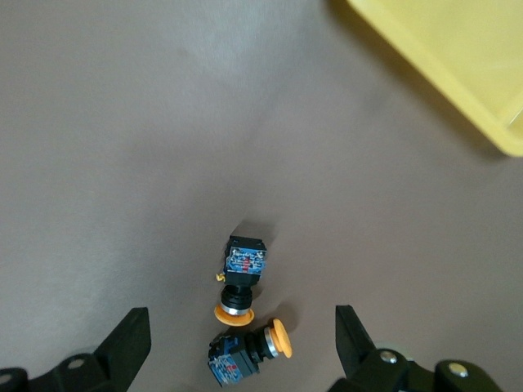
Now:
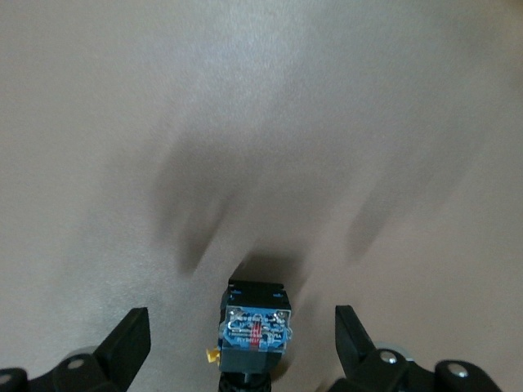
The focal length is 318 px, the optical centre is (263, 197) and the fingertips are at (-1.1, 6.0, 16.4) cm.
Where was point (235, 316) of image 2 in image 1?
[235, 253]
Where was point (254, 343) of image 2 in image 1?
[245, 268]
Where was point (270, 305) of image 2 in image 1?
[255, 248]
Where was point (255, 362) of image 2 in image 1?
[245, 280]
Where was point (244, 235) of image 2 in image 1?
[240, 209]
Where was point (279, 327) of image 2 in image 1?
[260, 260]
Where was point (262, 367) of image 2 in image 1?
[249, 283]
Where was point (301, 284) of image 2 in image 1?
[272, 239]
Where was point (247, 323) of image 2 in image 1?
[242, 257]
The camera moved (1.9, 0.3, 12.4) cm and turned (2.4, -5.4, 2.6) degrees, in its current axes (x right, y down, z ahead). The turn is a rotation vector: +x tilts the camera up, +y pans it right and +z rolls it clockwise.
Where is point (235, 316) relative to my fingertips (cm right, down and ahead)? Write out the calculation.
Match in image 1: (235, 253)
Lens distortion: small
With the camera's turn undone = (235, 253) rotated by (-2.4, 5.4, -2.6) degrees = (268, 267)
Shift in y = 267 − 316 = -49 px
Pixels from centre = 267 − 197 = 70 px
Depth = (focal length × move down − pixels from centre × move ahead) ÷ shift = (318 × 0.3 − 70 × 12.4) ÷ (-49) = (95.4 − 868) ÷ (-49) = -772.6 ÷ (-49) = 15.8 cm
Right of the camera = (x − centre x) × depth ÷ focal length = (235 − 263) × 15.8 ÷ 318 = -1.4 cm
Down from the camera = (y − centre y) × depth ÷ focal length = (316 − 197) × 15.8 ÷ 318 = 5.9 cm
Offset = (right, down, depth) − fingertips = (-1.4, 5.9, 15.8) − (-1.1, 6.0, 16.4) = (-0.3, -0.1, -0.6) cm
Between the fingers? yes
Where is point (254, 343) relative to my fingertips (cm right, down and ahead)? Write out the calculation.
Match in image 1: (245, 268)
Lens distortion: small
With the camera's turn undone = (245, 268) rotated by (-2.4, 5.4, -2.6) degrees = (279, 282)
Shift in y = 282 − 343 = -61 px
Pixels from centre = 282 − 197 = 85 px
Depth = (focal length × move down − pixels from centre × move ahead) ÷ shift = (318 × 0.3 − 85 × 12.4) ÷ (-61) = (95.4 − 1054) ÷ (-61) = -958.6 ÷ (-61) = 15.7 cm
Right of the camera = (x − centre x) × depth ÷ focal length = (254 − 263) × 15.7 ÷ 318 = -0.4 cm
Down from the camera = (y − centre y) × depth ÷ focal length = (343 − 197) × 15.7 ÷ 318 = 7.2 cm
Offset = (right, down, depth) − fingertips = (-0.4, 7.2, 15.7) − (-1.1, 6.0, 16.4) = (0.7, 1.2, -0.7) cm
Between the fingers? maybe
